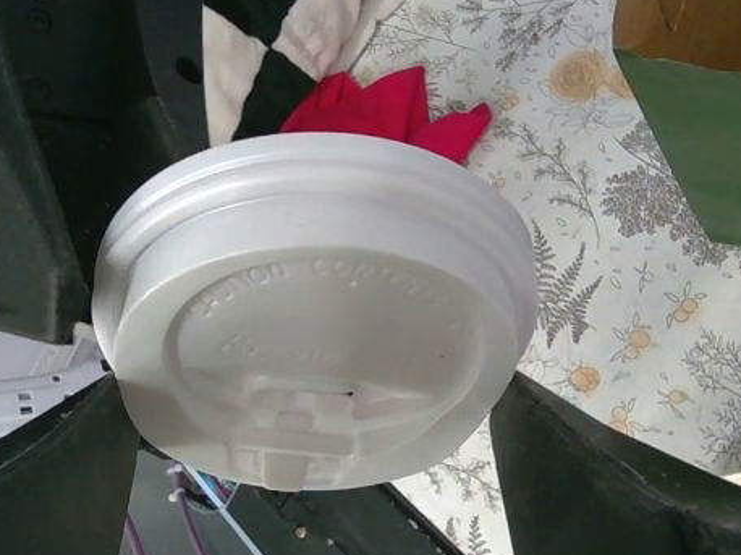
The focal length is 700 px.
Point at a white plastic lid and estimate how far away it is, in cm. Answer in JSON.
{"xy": [314, 288], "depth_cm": 10.9}
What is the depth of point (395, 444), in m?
0.140
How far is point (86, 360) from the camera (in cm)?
53.6
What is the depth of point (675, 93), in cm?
23.7
